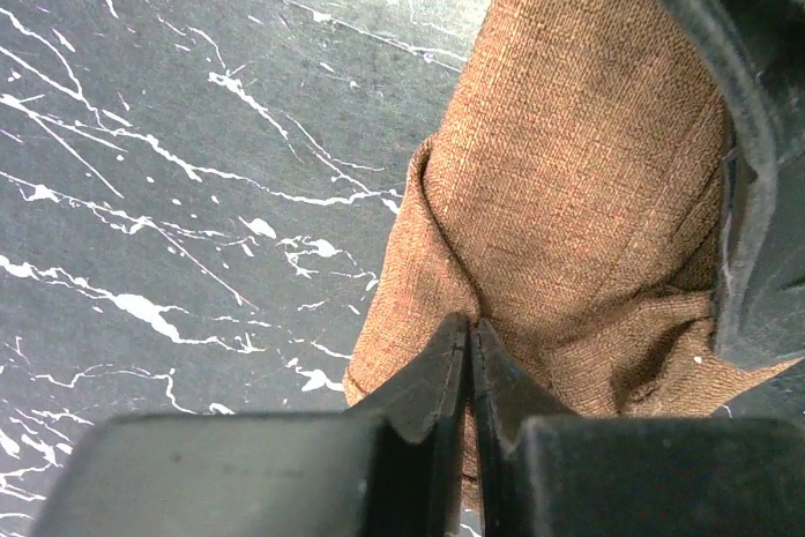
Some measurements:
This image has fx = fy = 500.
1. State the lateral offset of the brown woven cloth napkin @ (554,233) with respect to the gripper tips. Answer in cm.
2.3 right
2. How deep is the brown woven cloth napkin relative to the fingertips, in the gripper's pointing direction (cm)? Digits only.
1.0
